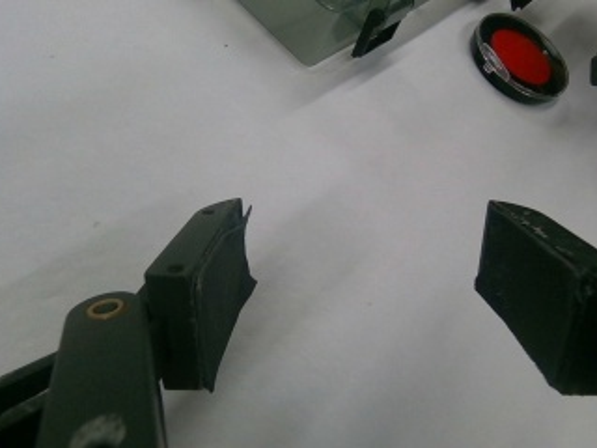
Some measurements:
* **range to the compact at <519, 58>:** 22.1 cm
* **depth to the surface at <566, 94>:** 23.2 cm
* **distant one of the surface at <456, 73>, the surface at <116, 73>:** The surface at <456, 73>
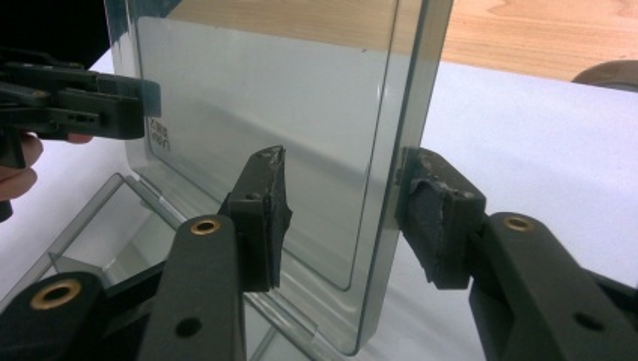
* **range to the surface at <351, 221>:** 10.8 cm
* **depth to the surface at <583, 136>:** 15.3 cm
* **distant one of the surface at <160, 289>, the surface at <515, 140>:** The surface at <515, 140>
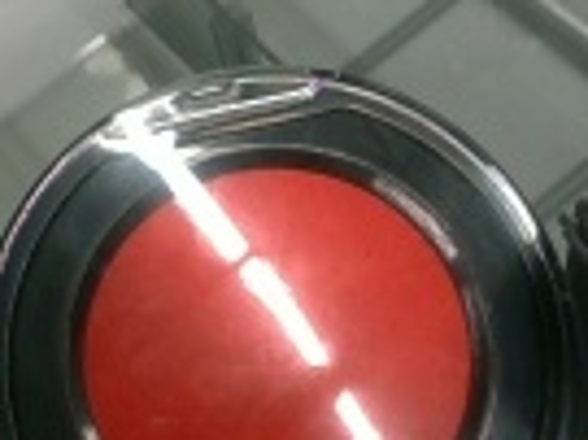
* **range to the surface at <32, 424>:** 8.5 cm
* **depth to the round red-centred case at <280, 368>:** 8.6 cm
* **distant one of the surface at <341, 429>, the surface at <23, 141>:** The surface at <23, 141>
